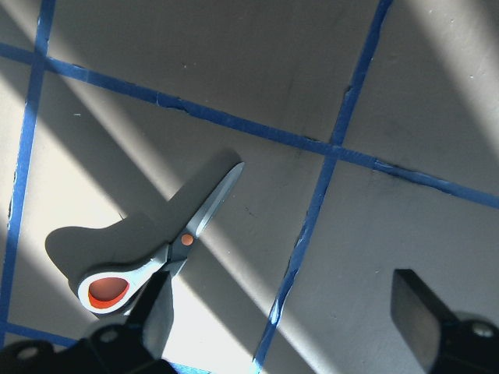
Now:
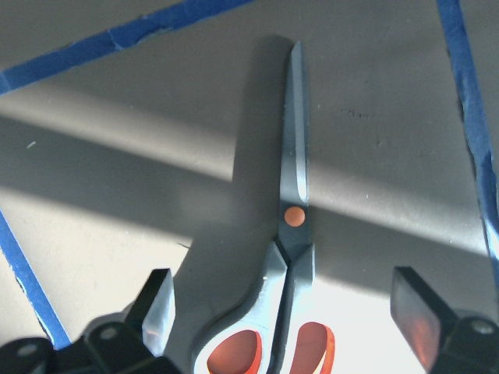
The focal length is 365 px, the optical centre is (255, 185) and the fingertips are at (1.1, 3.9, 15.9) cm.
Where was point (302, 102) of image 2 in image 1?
[226, 189]
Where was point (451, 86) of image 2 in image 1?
[299, 228]
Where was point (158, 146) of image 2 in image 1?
[142, 160]
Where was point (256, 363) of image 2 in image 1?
[117, 299]
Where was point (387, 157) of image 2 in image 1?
[250, 240]
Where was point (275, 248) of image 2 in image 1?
[167, 248]
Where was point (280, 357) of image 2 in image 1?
[132, 303]
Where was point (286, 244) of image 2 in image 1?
[174, 250]
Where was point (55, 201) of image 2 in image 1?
[68, 149]
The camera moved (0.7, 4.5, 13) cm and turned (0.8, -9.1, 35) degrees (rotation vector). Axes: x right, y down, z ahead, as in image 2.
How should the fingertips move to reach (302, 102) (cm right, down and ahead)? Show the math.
Match in image 1: (226, 189)
Lens distortion: small
Corrected for the turn = (226, 189) rotated by (-0.8, 9.1, -35) degrees = (290, 193)
Shift in y = 193 - 102 = 91 px
Pixels from centre = 193 - 185 = 8 px
Depth = (focal length × move down - pixels from centre × move ahead) / shift = (365 × 4.5 - 8 × 13) / 91 = (1642.5 - 104) / 91 = 1538.5 / 91 = 16.9 cm
Right of the camera = (x - centre x) × depth / focal length = (302 - 255) × 16.9 / 365 = 2.2 cm
Down from the camera = (y - centre y) × depth / focal length = (102 - 185) × 16.9 / 365 = -3.8 cm
Offset = (right, down, depth) - fingertips = (2.2, -3.8, 16.9) - (1.1, 3.9, 15.9) = (1.1, -7.7, 1.0) cm
If I closed now, would that point be between the fingertips? no
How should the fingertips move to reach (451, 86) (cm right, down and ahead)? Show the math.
Match in image 1: (299, 228)
Lens distortion: small
Corrected for the turn = (299, 228) rotated by (-0.8, 9.1, -35) degrees = (375, 183)
Shift in y = 183 - 86 = 97 px
Pixels from centre = 183 - 185 = -2 px
Depth = (focal length × move down - pixels from centre × move ahead) / shift = (365 × 4.5 - (-2) × 13) / 97 = (1642.5 - (-26)) / 97 = 1668.5 / 97 = 17.2 cm
Right of the camera = (x - centre x) × depth / focal length = (451 - 255) × 17.2 / 365 = 9.2 cm
Down from the camera = (y - centre y) × depth / focal length = (86 - 185) × 17.2 / 365 = -4.7 cm
Offset = (right, down, depth) - fingertips = (9.2, -4.7, 17.2) - (1.1, 3.9, 15.9) = (8.1, -8.6, 1.3) cm
If I closed now, would that point be between the fingertips? no
